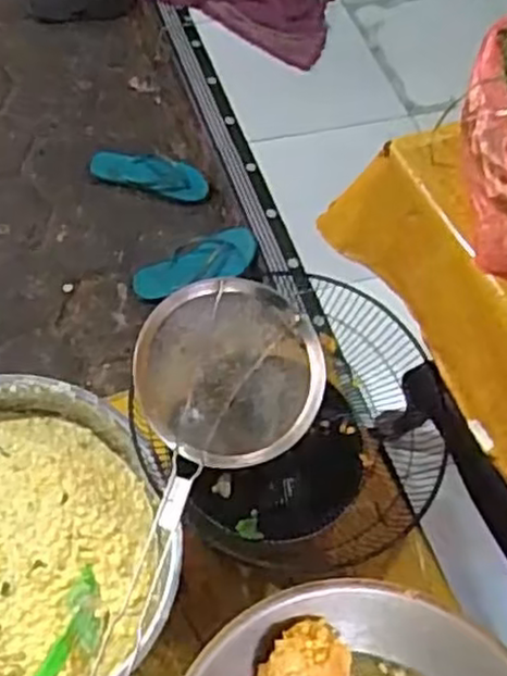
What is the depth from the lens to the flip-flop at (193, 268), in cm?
152.6
